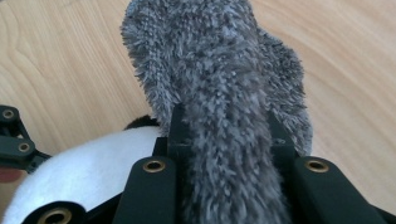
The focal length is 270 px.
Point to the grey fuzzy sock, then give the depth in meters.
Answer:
(220, 88), 0.085 meters

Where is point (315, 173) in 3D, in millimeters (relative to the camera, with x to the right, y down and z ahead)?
(31, 16, 72)

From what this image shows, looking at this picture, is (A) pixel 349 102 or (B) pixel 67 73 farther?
(B) pixel 67 73

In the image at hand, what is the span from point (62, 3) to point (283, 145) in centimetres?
32.5

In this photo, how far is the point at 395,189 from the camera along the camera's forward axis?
0.186 m

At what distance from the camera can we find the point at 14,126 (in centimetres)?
14.7

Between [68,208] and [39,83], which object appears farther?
[39,83]

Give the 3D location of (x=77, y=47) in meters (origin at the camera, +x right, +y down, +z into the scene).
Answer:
(-0.126, -0.068, 0.282)

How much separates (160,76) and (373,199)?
0.556ft

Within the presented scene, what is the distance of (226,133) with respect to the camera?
0.077 m

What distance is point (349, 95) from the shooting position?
0.712ft

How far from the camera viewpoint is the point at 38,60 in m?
0.282

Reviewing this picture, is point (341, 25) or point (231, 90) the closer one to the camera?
point (231, 90)

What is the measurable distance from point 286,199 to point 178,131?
37mm

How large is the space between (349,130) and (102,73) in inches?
8.66

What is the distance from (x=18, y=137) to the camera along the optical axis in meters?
0.145

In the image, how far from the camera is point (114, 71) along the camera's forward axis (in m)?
0.262

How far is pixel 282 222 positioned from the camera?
66mm
